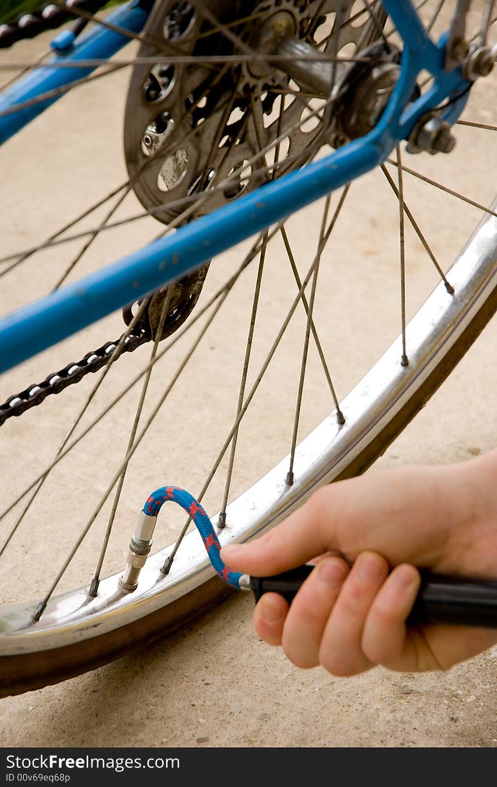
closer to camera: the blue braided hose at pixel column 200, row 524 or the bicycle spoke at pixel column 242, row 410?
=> the blue braided hose
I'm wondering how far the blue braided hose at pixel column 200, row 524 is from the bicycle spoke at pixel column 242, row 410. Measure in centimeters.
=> around 13.3 cm
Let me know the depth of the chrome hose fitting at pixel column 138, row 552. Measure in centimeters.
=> around 68.9 cm
